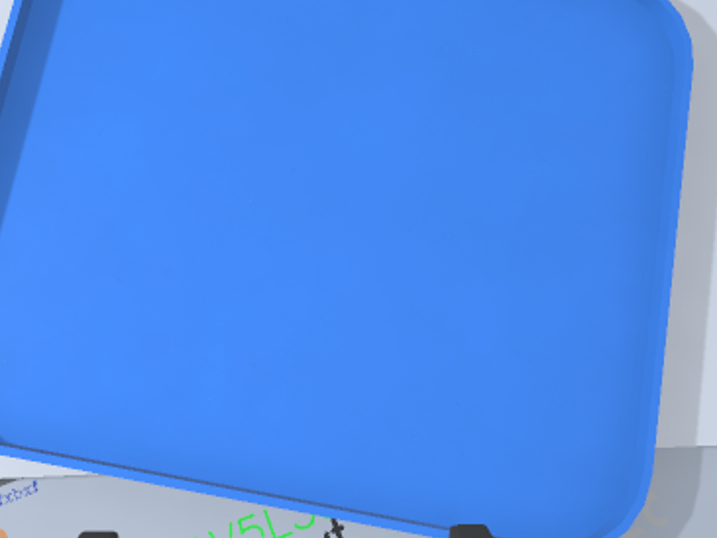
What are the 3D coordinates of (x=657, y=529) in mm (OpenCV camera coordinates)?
(120, 105, 280)

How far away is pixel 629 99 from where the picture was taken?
30.7 centimetres

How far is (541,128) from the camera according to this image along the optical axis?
30.1 cm

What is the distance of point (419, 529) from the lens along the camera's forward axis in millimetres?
260

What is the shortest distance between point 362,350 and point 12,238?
0.153m

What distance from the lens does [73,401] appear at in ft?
0.871

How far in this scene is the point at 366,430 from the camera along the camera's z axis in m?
0.273

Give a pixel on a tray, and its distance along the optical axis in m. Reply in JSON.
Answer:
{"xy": [321, 222], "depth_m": 0.286}

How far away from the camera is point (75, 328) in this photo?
0.888 feet

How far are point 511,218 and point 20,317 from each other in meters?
0.209

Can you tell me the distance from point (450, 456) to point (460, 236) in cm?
9.1

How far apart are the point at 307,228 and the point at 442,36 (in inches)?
4.21

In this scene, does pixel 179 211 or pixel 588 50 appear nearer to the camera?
pixel 179 211

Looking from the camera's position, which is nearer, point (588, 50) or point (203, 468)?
point (203, 468)

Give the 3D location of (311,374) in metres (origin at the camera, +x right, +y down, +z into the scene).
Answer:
(-0.019, 0.043, 0.275)

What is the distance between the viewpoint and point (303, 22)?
0.302 metres

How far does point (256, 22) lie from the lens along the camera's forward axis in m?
0.300

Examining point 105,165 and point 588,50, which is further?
point 588,50
